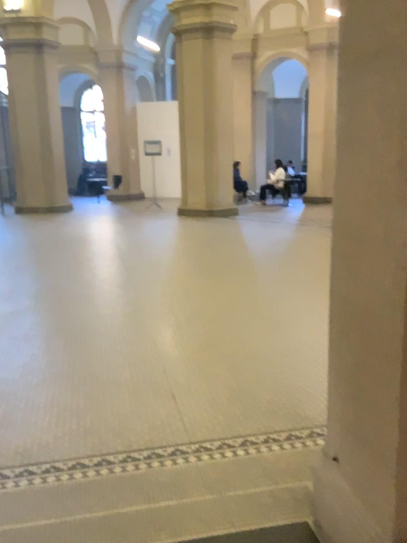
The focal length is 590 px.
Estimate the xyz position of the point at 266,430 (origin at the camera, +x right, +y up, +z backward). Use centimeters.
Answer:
(35, -88, -324)

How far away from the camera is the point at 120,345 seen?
4711mm

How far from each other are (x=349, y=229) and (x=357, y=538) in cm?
105

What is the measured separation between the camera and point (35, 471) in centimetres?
287

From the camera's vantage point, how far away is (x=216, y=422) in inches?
132

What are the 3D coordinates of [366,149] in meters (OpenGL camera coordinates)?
(0.51, 0.38, -1.84)

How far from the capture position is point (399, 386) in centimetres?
174

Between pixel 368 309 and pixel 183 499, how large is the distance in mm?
1311

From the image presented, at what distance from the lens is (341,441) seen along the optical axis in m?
2.18

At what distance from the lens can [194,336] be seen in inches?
191

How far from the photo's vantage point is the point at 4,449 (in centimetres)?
310

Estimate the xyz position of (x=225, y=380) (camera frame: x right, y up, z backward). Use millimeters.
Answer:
(147, -733, -3944)

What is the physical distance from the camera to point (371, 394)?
1.92m

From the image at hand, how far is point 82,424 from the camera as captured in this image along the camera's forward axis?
11.0 ft

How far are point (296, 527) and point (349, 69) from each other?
177cm
